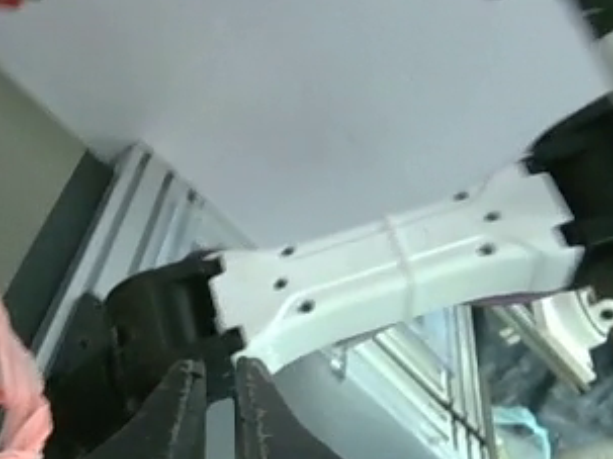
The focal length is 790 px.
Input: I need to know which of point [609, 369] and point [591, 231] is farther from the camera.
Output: point [609, 369]
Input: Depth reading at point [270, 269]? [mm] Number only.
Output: 439
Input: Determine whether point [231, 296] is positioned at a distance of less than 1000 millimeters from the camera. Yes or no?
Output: Yes.
